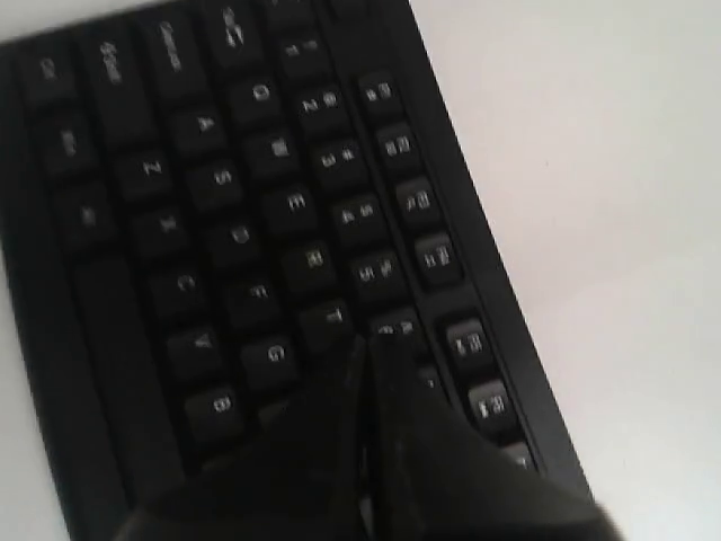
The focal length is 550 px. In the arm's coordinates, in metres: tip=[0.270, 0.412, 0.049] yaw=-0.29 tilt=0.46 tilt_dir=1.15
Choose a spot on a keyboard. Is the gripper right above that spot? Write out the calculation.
Keyboard: pixel (237, 186)
Where the gripper would land: (352, 376)
Error right in the picture ≈ -0.035 m
Error up in the picture ≈ 0.055 m
Picture right, in the arm's axes = (cos(yaw), sin(yaw)) = (cos(-0.29), sin(-0.29)) = (0.958, -0.286)
Picture up, in the arm's axes = (-sin(yaw), cos(yaw)) = (0.286, 0.958)
Move = error right × picture right + error up × picture up = -0.035 × (0.958, -0.286) + 0.055 × (0.286, 0.958) = (-0.018, 0.063) m
Target = tip + move = (0.270, 0.412) + (-0.018, 0.063) = (0.252, 0.475) m
Distance to move = √((-0.018)² + 0.063²) = 0.066 m
Lined up (within 0.02 m)? 0.066 ≥ 0.02, so no
